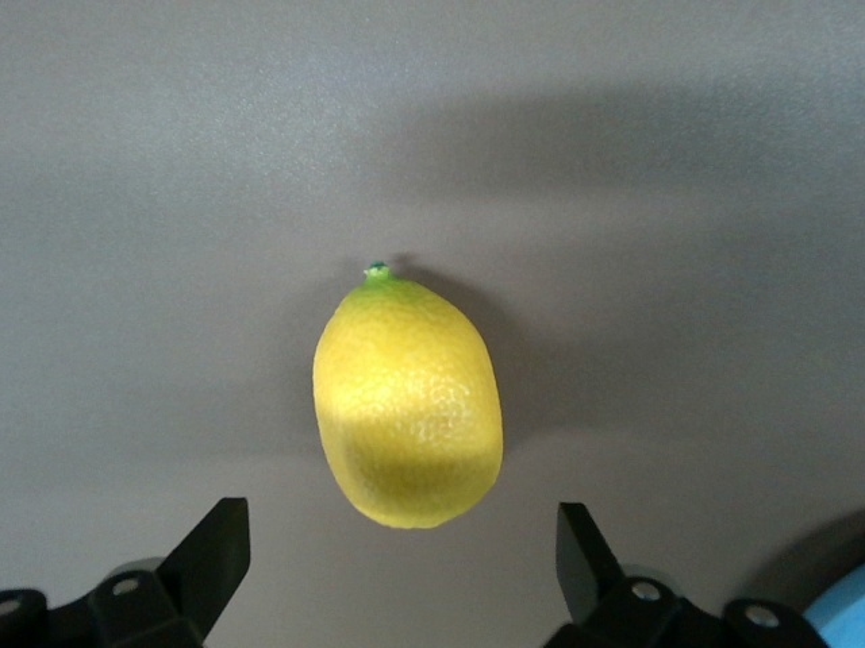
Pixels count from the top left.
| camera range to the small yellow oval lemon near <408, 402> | 154 millimetres |
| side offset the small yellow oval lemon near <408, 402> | 2 millimetres to the right |
